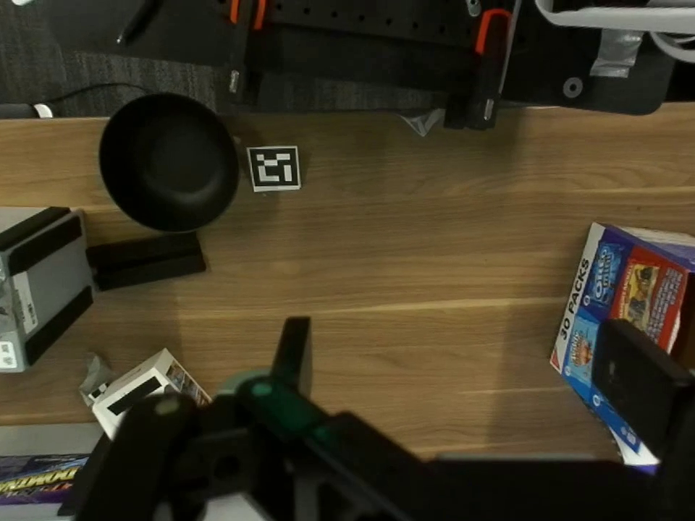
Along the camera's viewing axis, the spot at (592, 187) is 0.764 meters out.
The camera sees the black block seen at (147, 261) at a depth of 0.770 meters.
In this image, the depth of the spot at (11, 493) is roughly 0.710 meters.
